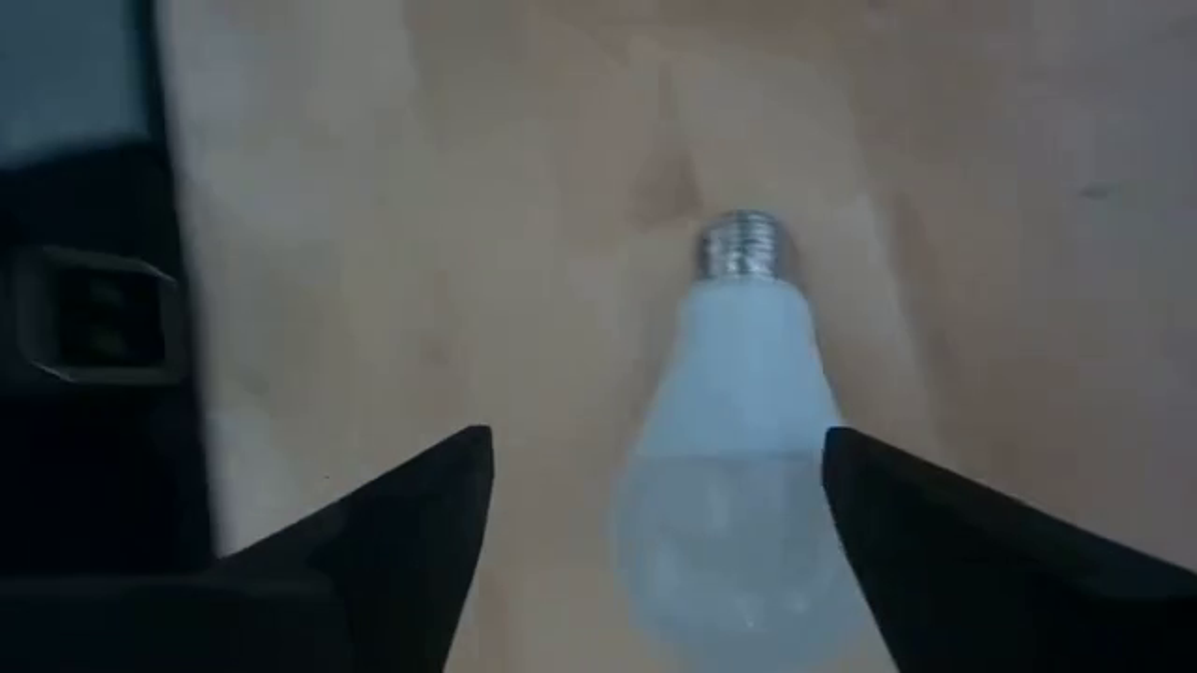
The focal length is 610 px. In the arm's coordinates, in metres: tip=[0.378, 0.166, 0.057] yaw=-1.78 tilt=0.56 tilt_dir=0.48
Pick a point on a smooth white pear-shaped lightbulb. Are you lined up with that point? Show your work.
Smooth white pear-shaped lightbulb: at (735, 421)
Spot straight below the gripper: (715, 423)
Gap right in the image ≈ 0.005 m
Gap up in the image ≈ 0.001 m
Image right, in the arm's axes = (cos(yaw), sin(yaw)) = (cos(-1.78), sin(-1.78)) = (-0.208, -0.978)
Image up, in the arm's axes = (-sin(yaw), cos(yaw)) = (0.978, -0.208)
Move = gap right × image right + gap up × image up = 0.005 × (-0.208, -0.978) + 0.001 × (0.978, -0.208) = (0.000, -0.005) m
New position = tip + move = (0.378, 0.166) + (0.000, -0.005) = (0.378, 0.161) m
Distance to move = √(0.000² + (-0.005)²) = 0.005 m
Lined up (within 0.02 m)? 0.005 < 0.02, so yes
